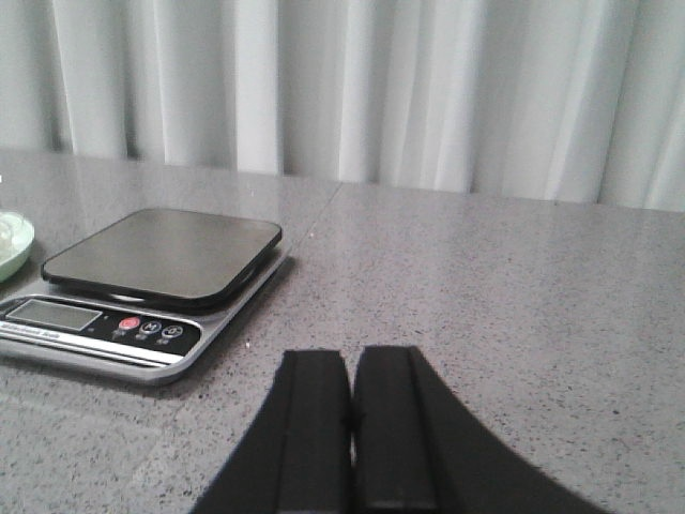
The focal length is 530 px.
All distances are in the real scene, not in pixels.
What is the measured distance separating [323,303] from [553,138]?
0.421 metres

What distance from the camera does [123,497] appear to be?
236 millimetres

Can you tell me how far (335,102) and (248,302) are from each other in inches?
15.78

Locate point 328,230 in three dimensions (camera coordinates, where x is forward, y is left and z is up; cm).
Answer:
(54.9, 1.2, 1.4)

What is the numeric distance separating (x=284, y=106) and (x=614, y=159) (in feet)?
1.444

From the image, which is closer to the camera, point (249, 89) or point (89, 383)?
point (89, 383)

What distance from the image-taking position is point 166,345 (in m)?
0.310

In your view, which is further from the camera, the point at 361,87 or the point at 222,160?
the point at 222,160

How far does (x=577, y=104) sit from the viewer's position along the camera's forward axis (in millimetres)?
631

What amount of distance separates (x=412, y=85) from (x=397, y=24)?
75 mm

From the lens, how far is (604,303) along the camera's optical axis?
424 mm

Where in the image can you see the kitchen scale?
(150, 283)

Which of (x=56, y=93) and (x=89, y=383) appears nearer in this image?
(x=89, y=383)

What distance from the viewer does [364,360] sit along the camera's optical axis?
10.5 cm

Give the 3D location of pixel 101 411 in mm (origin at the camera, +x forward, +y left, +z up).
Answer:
(288, 129, -91)

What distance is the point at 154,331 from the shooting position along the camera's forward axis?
12.69 inches

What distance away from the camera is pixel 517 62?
2.108ft

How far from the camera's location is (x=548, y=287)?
447 millimetres
